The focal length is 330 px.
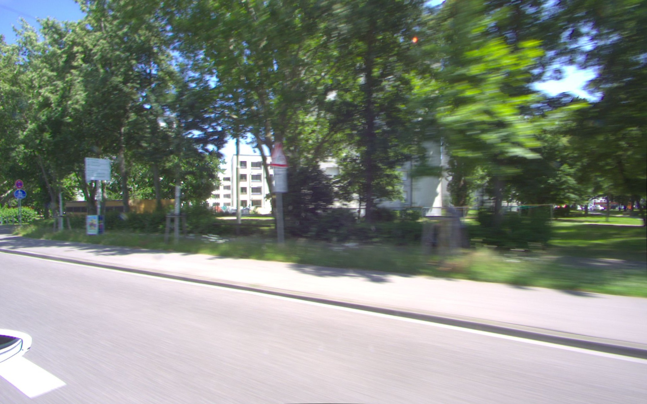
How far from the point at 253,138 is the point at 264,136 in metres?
4.09

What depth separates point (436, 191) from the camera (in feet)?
154

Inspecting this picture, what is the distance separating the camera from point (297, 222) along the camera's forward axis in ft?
47.4

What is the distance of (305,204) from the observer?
14.3 meters

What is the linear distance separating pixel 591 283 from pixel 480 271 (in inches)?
71.2

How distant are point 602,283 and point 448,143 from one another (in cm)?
370

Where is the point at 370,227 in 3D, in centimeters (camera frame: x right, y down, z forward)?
(180, 72, 1265)

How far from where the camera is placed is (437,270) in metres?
7.06

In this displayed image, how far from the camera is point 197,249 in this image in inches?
436

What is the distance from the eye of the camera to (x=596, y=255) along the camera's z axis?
987cm

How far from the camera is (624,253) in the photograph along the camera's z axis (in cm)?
1031

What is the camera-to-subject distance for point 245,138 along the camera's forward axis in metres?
24.8

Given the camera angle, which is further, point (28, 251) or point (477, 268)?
point (28, 251)

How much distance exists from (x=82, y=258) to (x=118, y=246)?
3266 mm

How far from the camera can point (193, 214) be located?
19.1m

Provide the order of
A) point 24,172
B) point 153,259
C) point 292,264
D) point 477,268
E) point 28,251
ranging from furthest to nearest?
point 24,172 > point 28,251 > point 153,259 > point 292,264 > point 477,268

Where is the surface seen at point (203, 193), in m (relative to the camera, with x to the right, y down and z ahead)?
(-14.09, -1.69, 38.81)

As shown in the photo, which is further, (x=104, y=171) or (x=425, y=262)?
(x=104, y=171)

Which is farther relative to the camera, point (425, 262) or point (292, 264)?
point (292, 264)

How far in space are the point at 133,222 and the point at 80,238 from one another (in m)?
5.70

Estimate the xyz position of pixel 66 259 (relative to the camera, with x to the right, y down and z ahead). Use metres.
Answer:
(-8.10, 1.54, 10.40)

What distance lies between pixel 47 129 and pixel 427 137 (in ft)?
62.8

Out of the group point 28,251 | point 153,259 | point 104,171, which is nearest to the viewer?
point 153,259
